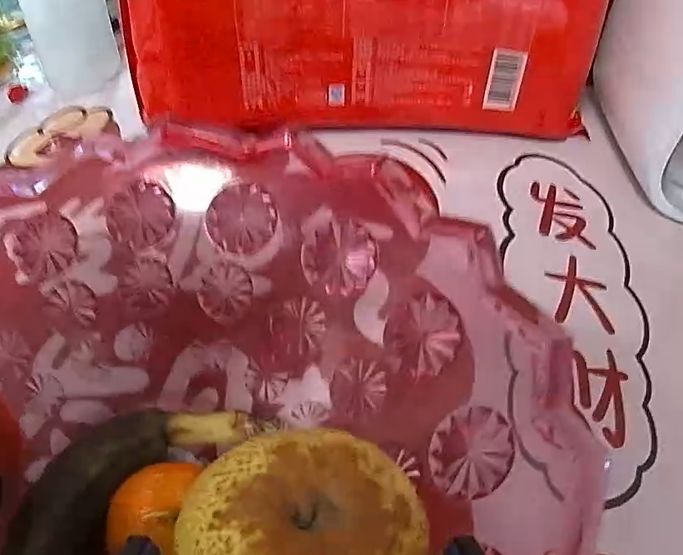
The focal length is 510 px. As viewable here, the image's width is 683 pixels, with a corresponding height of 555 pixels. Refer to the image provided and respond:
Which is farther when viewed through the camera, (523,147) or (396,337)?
(523,147)

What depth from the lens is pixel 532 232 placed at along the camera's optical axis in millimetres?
266

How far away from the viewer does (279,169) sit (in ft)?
0.617

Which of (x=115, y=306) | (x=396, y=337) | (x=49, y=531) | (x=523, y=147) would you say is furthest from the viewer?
(x=523, y=147)

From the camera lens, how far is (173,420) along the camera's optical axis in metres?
0.161

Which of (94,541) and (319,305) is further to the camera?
(319,305)

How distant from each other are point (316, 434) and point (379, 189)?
0.306ft

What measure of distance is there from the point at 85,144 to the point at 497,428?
0.612 feet

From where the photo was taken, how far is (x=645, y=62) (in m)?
0.263

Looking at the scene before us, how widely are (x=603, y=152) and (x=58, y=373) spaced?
0.362 m

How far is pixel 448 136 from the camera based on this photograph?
0.312m

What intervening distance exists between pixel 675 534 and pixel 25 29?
0.532 metres

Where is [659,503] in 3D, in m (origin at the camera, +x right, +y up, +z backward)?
(0.144, -0.088, -0.177)

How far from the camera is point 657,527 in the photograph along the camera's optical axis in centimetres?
17.0

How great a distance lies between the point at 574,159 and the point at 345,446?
0.932ft

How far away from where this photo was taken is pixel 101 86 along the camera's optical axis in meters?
0.347

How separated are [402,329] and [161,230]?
0.104m

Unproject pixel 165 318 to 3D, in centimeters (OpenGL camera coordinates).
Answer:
(-7.4, -1.5, -20.5)

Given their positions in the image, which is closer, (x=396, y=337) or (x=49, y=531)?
(x=49, y=531)

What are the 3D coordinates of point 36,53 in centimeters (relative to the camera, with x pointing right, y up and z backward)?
(-22.3, 19.1, -31.7)

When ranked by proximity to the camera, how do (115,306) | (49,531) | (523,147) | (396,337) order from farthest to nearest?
(523,147), (115,306), (396,337), (49,531)

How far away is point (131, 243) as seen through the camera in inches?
7.80

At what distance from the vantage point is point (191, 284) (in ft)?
0.669
